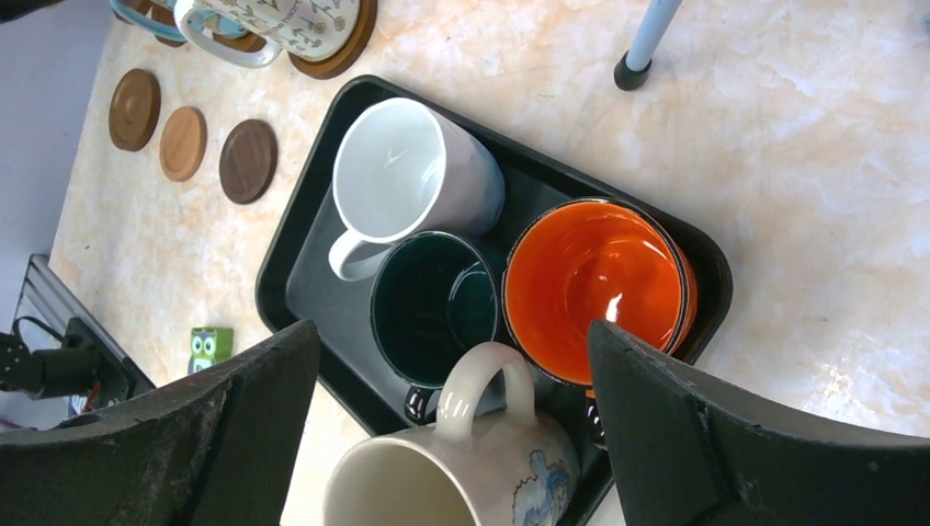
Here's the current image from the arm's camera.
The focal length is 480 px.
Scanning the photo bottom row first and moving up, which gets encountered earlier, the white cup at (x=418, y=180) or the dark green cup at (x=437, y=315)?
The dark green cup.

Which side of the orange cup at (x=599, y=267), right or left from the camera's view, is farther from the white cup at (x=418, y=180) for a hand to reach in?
Right.

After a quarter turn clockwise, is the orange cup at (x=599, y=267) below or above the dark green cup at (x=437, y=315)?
Below.

